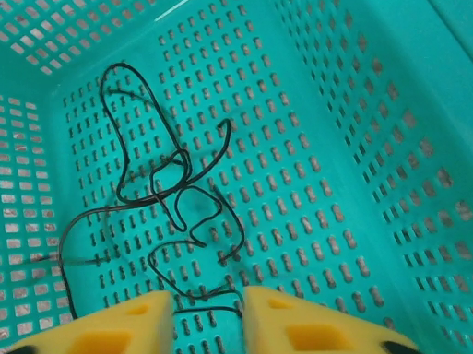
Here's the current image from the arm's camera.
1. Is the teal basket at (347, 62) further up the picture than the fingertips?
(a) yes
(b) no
a
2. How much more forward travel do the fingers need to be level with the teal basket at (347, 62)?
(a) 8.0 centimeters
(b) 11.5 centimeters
a
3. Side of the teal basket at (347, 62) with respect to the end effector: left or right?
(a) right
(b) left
a
